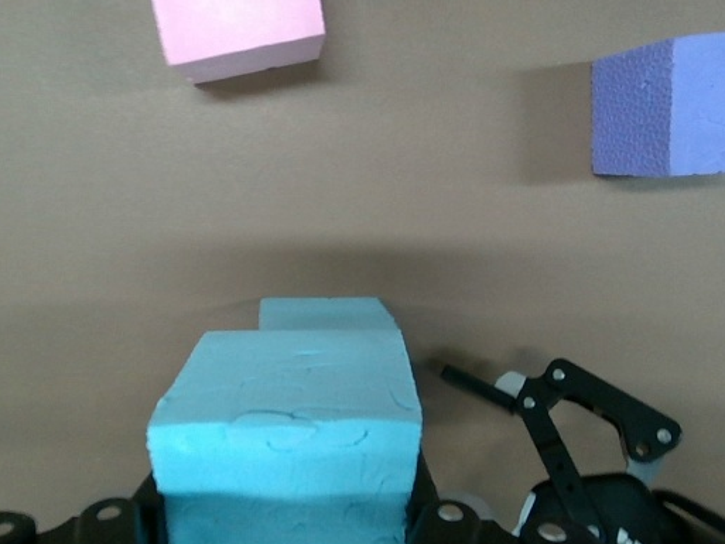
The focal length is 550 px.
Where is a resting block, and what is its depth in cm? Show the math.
Position in the image: (686, 106)
Edge pixels: (681, 36), (691, 174)
Apparent size = √((691 - 681)² + (174 - 36)²) = 138 px
Real size ≈ 5.8 cm
Distance from the camera = focal length · real size / apparent size = 550 · 5.8 / 138 = 23.1 cm
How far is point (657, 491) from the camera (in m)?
0.22
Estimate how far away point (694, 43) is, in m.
0.23
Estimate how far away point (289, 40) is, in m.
0.21
